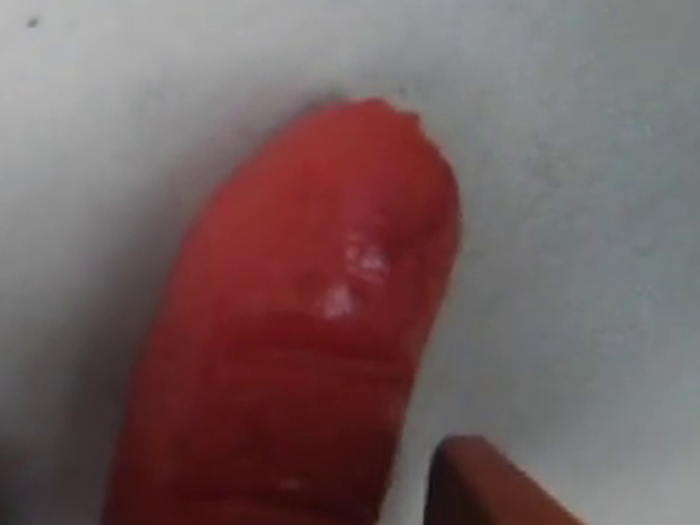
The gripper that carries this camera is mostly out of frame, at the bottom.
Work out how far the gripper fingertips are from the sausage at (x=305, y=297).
The fingertips are 3.8 centimeters from the sausage at (x=305, y=297).
